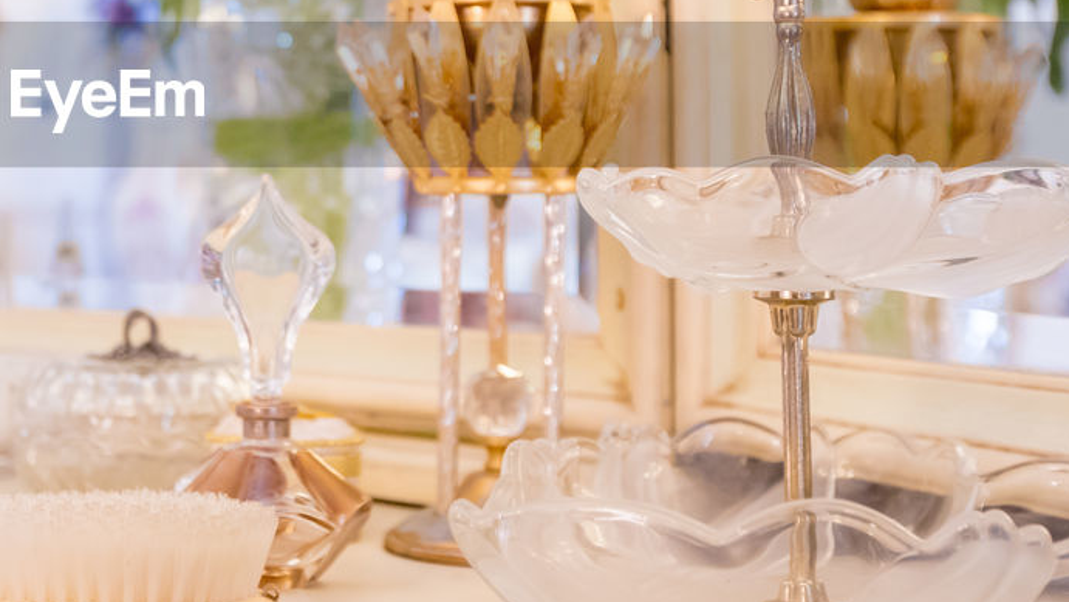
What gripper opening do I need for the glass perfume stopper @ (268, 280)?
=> Around 4.0 cm.
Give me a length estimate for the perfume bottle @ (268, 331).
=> Around 12.8 cm.
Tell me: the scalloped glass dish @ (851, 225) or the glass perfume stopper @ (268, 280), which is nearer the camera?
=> The scalloped glass dish.
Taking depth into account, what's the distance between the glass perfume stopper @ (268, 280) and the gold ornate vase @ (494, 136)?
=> Around 8.7 cm.
